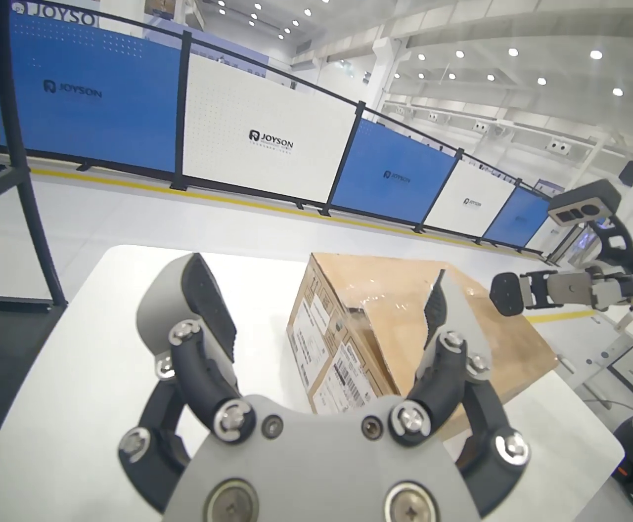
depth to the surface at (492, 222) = 3.78m.
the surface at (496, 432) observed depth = 0.06m.
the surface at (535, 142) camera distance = 4.49m.
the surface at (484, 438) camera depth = 0.07m.
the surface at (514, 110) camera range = 4.72m.
